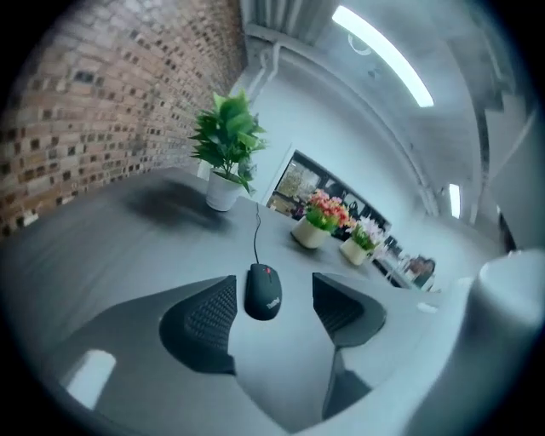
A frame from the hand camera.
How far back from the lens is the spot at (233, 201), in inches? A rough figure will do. about 15in
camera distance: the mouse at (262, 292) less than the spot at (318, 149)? yes
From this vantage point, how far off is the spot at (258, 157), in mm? about 2030mm
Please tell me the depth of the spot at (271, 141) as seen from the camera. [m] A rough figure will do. about 1.94m
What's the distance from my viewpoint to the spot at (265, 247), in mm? about 332mm
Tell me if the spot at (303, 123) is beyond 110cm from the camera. yes
